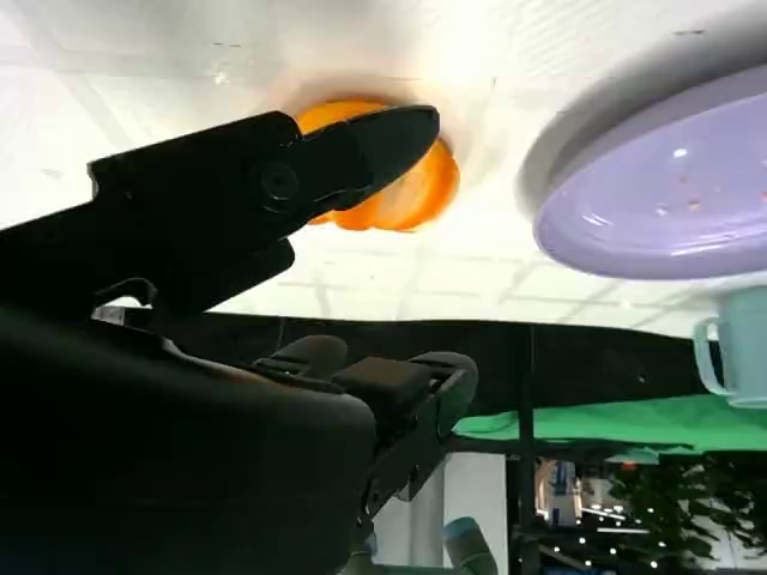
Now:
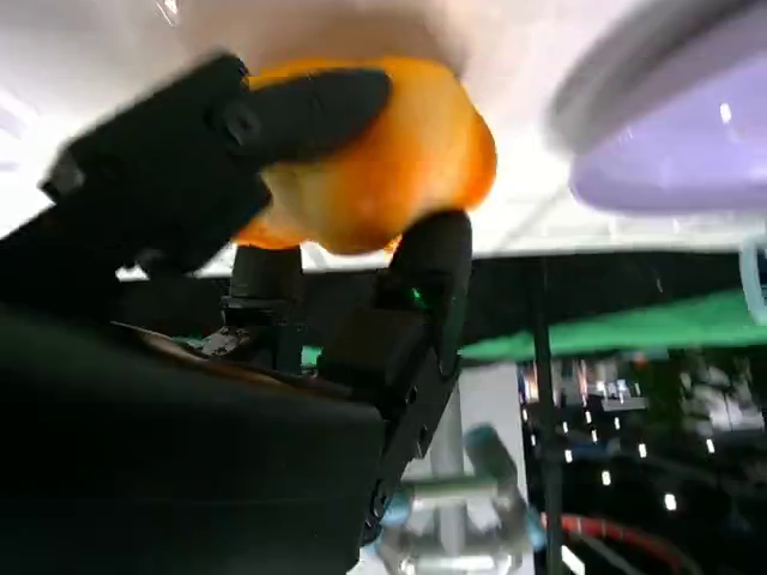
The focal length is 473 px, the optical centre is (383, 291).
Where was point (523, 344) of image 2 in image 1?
[508, 423]
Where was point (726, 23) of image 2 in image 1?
[624, 119]
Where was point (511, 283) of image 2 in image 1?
[501, 363]
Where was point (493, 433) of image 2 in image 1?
[475, 526]
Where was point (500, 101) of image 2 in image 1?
[482, 164]
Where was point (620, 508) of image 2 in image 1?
out of view
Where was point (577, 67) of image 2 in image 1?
[536, 143]
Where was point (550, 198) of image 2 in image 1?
[528, 261]
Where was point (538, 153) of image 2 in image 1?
[514, 214]
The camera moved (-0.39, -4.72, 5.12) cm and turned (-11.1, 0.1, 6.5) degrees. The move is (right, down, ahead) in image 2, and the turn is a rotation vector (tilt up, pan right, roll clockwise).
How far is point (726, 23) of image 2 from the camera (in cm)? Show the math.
Same point in image 1: (624, 119)
Lens distortion: small
Without the rotation = (624, 119) rotated by (11.1, -0.1, -6.5) degrees = (619, -24)
Disparity in x = 619 − 726 = -107 px
Pixels from centre = 619 − 383 = 236 px
Depth = (focal length × move right − pixels from centre × move ahead) ÷ disparity = (473 × (-0.39) − 236 × 5.12) ÷ (-107) = (-184.47 − 1208.32) ÷ (-107) = -1392.79 ÷ (-107) = 13.0 cm
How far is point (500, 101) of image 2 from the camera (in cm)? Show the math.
Same point in image 1: (482, 164)
Lens distortion: small
Without the rotation = (482, 164) rotated by (11.1, -0.1, -6.5) degrees = (467, 48)
Disparity in y = 48 − 101 = -53 px
Pixels from centre = 48 − 291 = -243 px
Depth = (focal length × move down − pixels from centre × move ahead) ÷ disparity = (473 × (-4.72) − (-243) × 5.12) ÷ (-53) = (-2232.56 − (-1244.16)) ÷ (-53) = -988.4 ÷ (-53) = 18.6 cm
